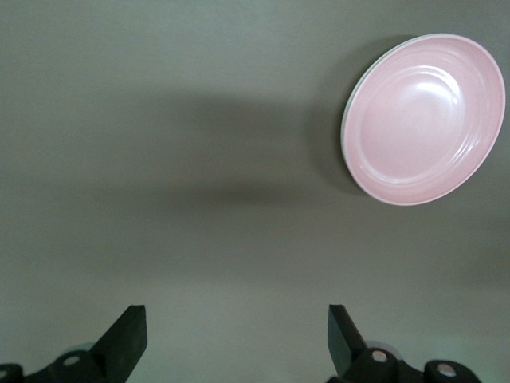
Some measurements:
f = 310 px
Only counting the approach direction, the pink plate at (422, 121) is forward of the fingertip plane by 22 centimeters.
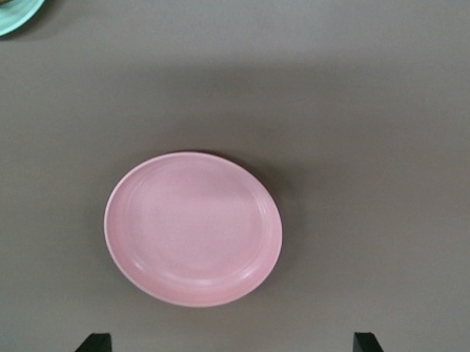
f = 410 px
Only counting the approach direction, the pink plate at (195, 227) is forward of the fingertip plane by 31 centimeters.
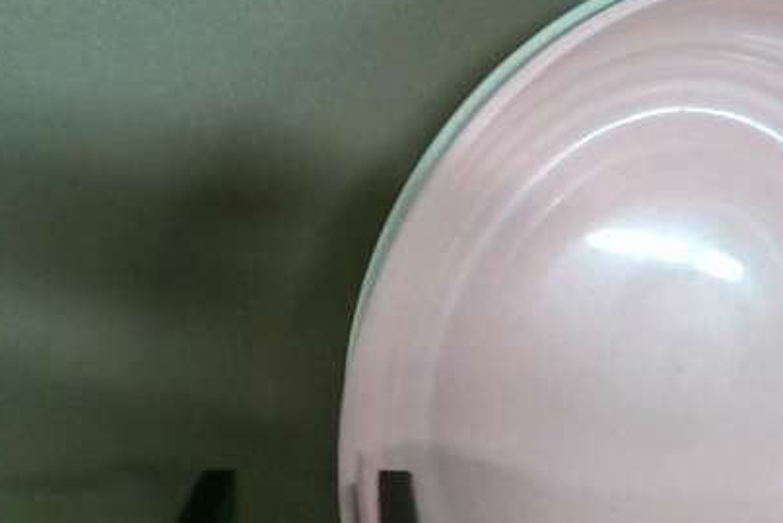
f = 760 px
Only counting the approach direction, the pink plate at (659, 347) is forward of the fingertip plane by 3 centimeters.
